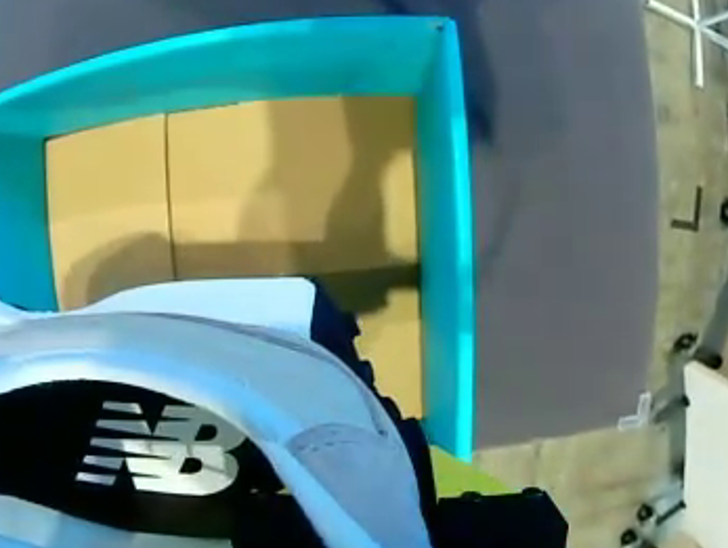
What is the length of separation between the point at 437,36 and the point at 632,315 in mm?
325

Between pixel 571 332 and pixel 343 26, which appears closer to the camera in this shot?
pixel 343 26

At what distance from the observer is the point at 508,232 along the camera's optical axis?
363 millimetres

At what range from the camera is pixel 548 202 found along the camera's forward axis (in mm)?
359

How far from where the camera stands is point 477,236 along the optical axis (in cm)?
36.4

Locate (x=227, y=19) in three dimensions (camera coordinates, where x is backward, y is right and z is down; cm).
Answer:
(-33.2, -12.4, -22.2)

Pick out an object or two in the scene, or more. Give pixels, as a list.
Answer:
- box (447, 246)

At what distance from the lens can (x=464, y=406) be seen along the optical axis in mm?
241

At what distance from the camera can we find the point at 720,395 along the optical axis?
901mm

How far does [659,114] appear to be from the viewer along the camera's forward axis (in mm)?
1070

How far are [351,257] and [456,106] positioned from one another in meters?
0.175

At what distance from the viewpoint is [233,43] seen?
8.32 inches

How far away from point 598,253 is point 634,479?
1429 mm

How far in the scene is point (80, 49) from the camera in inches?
13.09

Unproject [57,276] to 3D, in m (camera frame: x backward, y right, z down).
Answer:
(-0.363, -0.304, 0.001)

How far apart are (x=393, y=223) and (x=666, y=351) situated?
51.11 inches

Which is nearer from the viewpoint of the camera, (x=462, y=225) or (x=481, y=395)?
(x=462, y=225)
